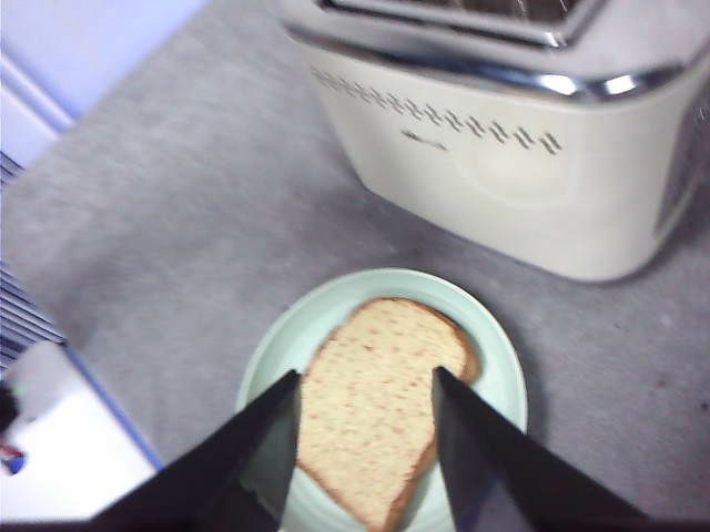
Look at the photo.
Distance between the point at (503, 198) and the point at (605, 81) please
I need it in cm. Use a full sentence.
As the crow flies, the point at (503, 198) to the point at (605, 81) is 10.5 cm.
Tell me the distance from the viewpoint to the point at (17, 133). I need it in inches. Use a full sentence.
The depth of the point at (17, 133) is 46.0 in.
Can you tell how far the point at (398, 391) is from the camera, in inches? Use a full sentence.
Looking through the camera, the point at (398, 391) is about 13.3 in away.
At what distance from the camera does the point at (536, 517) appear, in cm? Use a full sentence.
In this image, the depth of the point at (536, 517) is roughly 6.6 cm.
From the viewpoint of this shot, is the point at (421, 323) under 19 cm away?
no
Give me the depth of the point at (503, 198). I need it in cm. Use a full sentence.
The point at (503, 198) sits 30.6 cm from the camera.
